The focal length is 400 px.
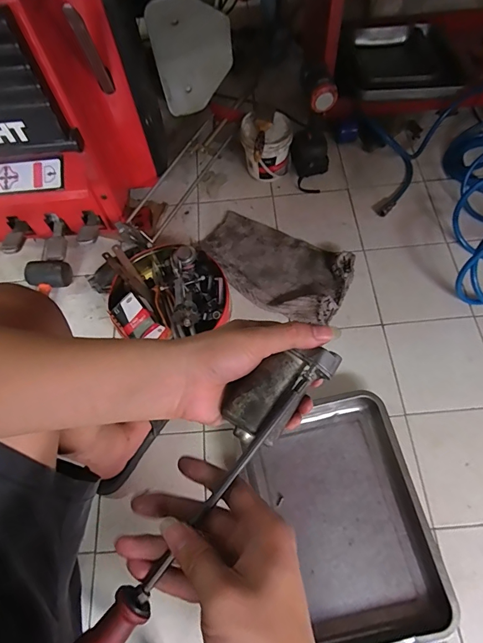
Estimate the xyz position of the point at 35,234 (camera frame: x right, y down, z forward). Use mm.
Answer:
(-517, -218, 997)

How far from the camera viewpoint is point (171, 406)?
30.1 cm

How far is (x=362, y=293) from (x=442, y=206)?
33.8 cm

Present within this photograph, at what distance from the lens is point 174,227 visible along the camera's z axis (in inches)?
40.15

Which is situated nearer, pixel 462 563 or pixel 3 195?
pixel 462 563

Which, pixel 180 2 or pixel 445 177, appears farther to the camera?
pixel 445 177

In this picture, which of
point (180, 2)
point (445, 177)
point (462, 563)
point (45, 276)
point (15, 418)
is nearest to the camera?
point (15, 418)

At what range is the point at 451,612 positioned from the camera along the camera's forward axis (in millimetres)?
601

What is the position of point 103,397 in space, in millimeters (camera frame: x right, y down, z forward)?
(-100, 55, 288)

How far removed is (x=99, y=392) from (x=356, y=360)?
647mm

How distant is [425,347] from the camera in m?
0.838

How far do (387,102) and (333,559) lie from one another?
1044 mm

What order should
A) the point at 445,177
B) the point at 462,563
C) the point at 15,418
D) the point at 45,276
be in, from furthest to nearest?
the point at 445,177, the point at 45,276, the point at 462,563, the point at 15,418

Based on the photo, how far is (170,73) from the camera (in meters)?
0.865

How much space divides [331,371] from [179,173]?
2.949 ft

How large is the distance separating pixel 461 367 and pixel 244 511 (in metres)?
0.707

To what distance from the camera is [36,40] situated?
2.074ft

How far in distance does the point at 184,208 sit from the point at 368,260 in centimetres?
48.4

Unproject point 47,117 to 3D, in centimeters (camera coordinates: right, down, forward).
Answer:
(-34.4, -36.2, 70.5)

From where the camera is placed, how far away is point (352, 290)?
2.964 ft

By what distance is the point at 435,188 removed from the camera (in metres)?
1.027

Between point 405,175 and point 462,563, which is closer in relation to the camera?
point 462,563

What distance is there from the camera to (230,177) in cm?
109.8
